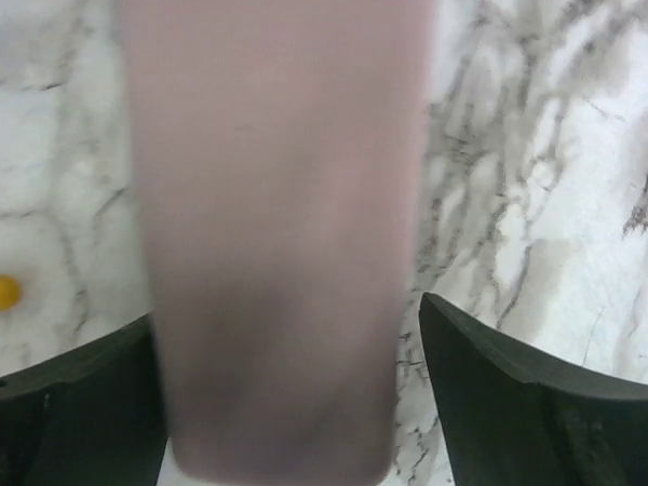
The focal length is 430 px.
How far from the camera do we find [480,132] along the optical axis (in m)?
0.163

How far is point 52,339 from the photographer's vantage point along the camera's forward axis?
0.481ft

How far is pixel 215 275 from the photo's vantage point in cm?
10.0

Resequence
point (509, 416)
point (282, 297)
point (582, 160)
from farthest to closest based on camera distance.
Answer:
point (582, 160) → point (282, 297) → point (509, 416)

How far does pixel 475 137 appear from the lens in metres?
0.163

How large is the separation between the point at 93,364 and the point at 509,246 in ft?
0.501

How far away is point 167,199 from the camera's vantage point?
0.316 feet

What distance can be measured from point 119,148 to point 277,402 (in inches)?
3.83

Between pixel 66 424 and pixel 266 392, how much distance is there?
4.7 cm

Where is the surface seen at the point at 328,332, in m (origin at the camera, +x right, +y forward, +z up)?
(0.001, 0.105, -0.022)

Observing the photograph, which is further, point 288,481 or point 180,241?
point 288,481

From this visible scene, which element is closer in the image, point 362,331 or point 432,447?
point 362,331

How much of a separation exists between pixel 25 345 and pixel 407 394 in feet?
0.476

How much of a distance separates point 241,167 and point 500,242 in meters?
0.120

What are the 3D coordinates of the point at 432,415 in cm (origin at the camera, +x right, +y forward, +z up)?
(4.6, 18.0, -7.4)

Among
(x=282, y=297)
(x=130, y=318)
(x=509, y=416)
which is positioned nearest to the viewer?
(x=509, y=416)

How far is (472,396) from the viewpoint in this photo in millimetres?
99

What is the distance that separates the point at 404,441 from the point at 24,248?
16.3 centimetres

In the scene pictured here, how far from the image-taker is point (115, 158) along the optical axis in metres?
0.141

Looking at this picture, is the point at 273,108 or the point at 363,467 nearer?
the point at 273,108

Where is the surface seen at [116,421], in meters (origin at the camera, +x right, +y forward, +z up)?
(-0.047, 0.094, -0.040)

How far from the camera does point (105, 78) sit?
0.137 m

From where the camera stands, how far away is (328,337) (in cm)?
10.6
